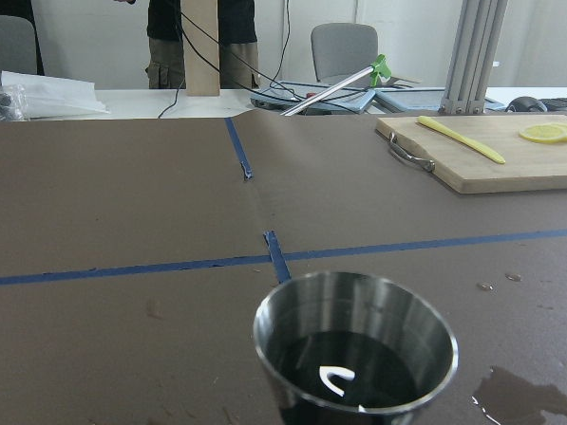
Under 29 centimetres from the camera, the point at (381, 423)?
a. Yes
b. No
a.
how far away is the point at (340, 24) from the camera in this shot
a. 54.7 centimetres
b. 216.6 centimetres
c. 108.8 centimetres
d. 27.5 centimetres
b.
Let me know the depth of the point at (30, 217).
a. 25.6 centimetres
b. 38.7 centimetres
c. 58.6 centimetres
b.
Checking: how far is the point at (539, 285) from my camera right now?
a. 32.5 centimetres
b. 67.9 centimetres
a.
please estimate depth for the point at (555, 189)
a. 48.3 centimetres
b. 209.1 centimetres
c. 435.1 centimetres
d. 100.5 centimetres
a.
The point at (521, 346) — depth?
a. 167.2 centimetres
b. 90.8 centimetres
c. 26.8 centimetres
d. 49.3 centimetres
c.
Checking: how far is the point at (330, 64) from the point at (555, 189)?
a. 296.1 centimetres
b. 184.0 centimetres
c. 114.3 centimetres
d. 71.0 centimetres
b.
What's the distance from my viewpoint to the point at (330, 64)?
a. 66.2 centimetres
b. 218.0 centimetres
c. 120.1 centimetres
b.
